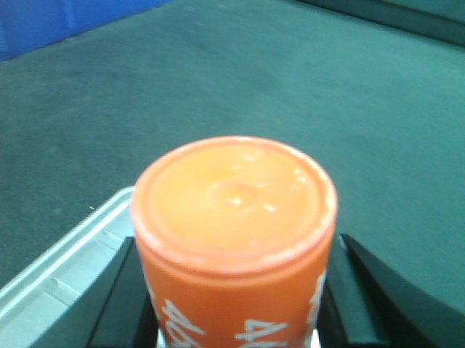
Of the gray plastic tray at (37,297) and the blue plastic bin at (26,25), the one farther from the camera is the blue plastic bin.
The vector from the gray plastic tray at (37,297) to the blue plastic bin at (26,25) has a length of 0.340 m.
